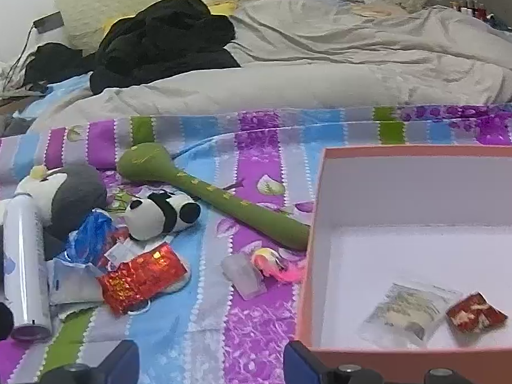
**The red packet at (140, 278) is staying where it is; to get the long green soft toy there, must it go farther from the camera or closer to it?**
closer

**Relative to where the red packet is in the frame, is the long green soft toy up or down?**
up

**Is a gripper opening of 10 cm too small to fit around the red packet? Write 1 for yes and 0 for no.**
0

